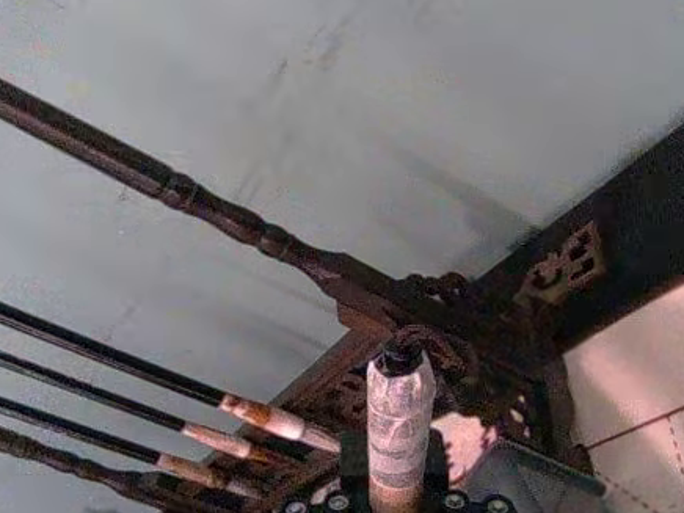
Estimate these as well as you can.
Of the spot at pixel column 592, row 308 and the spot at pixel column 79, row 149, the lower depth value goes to the spot at pixel column 79, row 149.
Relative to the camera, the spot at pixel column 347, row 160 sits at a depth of 35.8 cm.
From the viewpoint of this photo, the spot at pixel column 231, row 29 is 30.1 cm away.
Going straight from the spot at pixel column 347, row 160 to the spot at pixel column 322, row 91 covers 4.8 cm.
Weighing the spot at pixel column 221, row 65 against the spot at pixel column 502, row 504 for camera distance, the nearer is the spot at pixel column 502, row 504.
